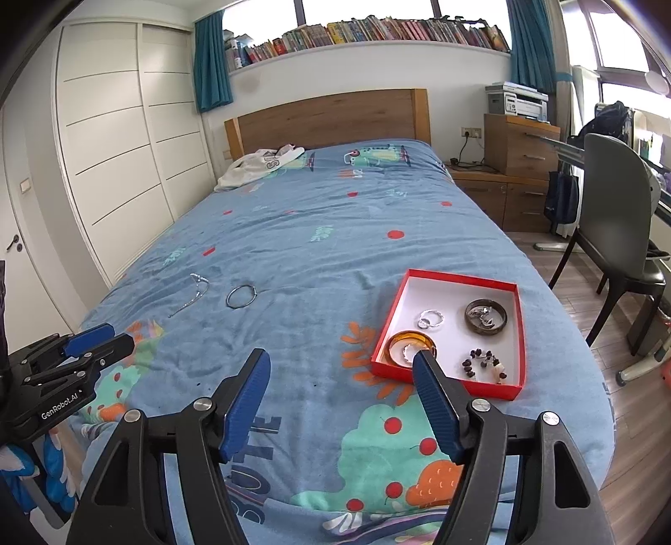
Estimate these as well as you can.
The spot at (x=162, y=151) sits 1.28 meters from the camera.
The spot at (x=333, y=163) sits 1.38 meters from the camera.
The spot at (x=347, y=495) sits 0.22 meters from the camera.
The spot at (x=398, y=455) sits 0.24 meters from the camera.
The spot at (x=388, y=85) sits 1.41 meters from the camera.
The spot at (x=441, y=157) sits 1.69 meters from the camera.
